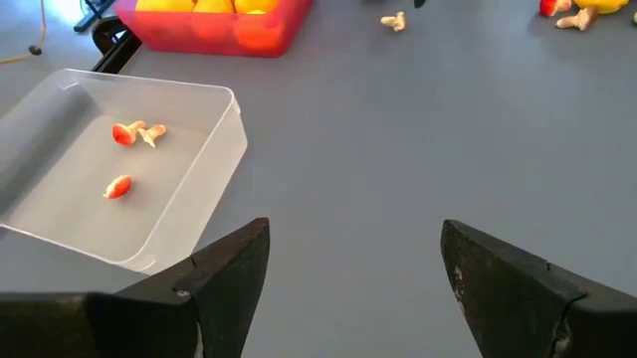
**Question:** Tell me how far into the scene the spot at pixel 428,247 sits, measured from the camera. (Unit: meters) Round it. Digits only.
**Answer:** 0.27

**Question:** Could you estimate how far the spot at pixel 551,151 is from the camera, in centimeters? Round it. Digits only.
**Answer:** 30

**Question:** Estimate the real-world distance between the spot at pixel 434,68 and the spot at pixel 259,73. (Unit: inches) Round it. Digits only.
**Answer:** 9

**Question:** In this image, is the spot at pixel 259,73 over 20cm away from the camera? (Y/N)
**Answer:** Y

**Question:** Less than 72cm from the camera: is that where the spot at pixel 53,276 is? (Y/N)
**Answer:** Y

